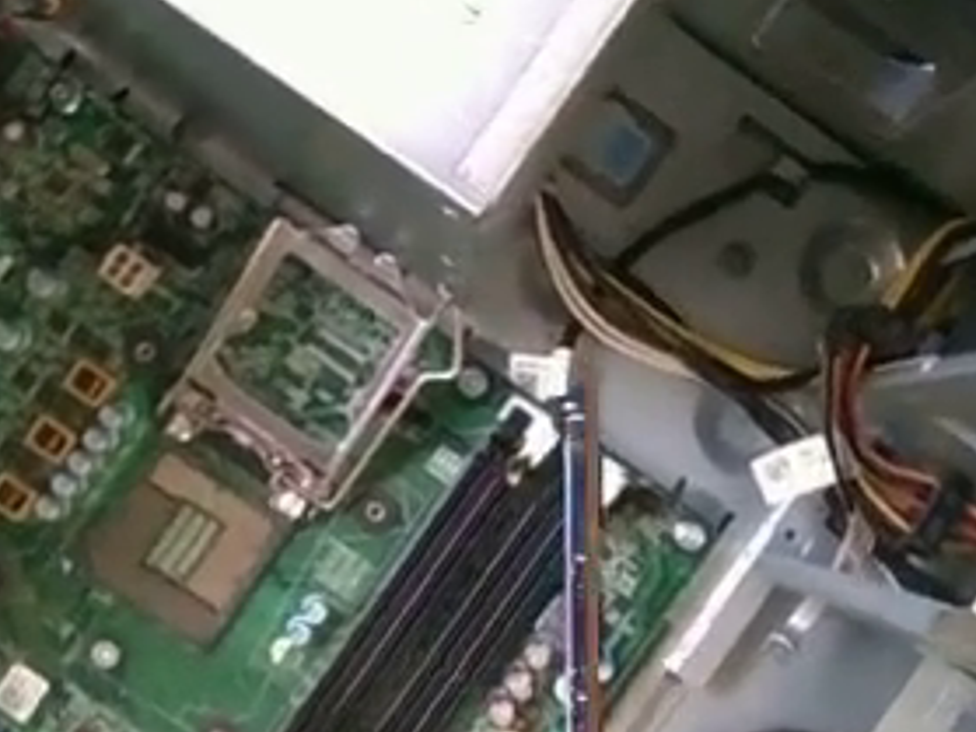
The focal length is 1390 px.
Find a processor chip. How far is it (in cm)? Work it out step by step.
Position in the image: (187, 544)
Opposite edges: (121, 504), (251, 588)
Apparent span = √((251 − 121)² + (588 − 504)²) = 155 px
True span ≈ 4.1 cm
Depth = focal length × true span ÷ apparent span = 1390 × 4.1 ÷ 155 = 36.8 cm
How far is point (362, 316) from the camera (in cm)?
36.8
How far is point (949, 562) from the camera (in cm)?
36.3
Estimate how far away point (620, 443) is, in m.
0.384
